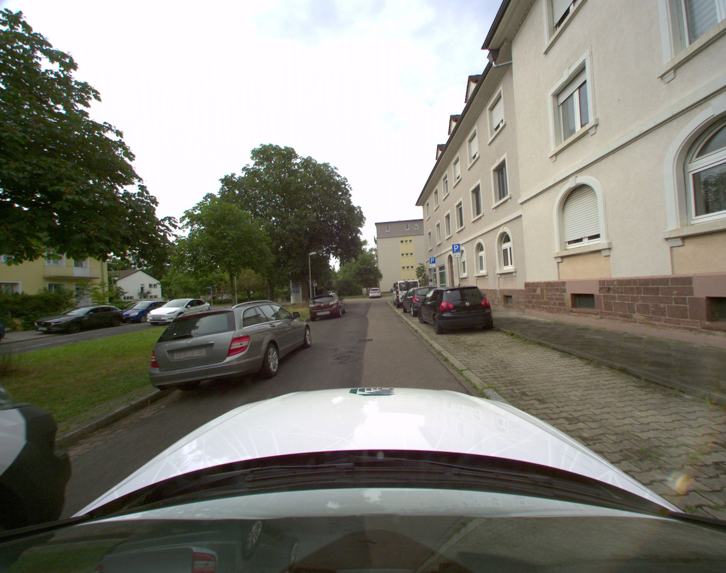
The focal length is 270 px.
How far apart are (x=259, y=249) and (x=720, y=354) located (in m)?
16.6

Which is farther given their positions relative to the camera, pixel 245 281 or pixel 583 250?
pixel 245 281

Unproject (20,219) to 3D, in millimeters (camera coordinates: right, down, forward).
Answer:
(-6159, -1150, 4806)

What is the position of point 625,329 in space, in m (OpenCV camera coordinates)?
(5.73, 0.97, 6.06)

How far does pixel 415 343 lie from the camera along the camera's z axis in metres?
7.45

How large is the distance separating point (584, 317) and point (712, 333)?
8.96 feet

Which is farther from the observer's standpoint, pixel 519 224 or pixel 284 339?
pixel 519 224

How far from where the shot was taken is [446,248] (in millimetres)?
20689

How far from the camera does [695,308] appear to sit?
15.5 ft

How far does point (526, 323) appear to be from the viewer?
8.40 m

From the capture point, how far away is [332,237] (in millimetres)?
24106

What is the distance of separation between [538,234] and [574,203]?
5.11ft

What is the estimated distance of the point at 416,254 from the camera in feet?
188

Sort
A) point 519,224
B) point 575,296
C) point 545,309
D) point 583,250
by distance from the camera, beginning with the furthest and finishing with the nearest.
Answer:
point 519,224 > point 545,309 > point 575,296 > point 583,250

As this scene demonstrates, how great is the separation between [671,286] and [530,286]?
178 inches

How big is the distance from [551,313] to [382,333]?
212 inches

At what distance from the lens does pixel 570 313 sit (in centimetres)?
774

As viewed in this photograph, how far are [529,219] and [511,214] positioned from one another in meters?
1.86

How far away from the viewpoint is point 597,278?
6.79m

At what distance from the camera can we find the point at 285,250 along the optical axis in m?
25.2

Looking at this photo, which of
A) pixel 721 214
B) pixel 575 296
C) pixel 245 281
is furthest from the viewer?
pixel 245 281

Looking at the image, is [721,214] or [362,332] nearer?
[721,214]

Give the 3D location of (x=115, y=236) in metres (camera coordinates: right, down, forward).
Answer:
(-4.90, -0.92, 5.28)
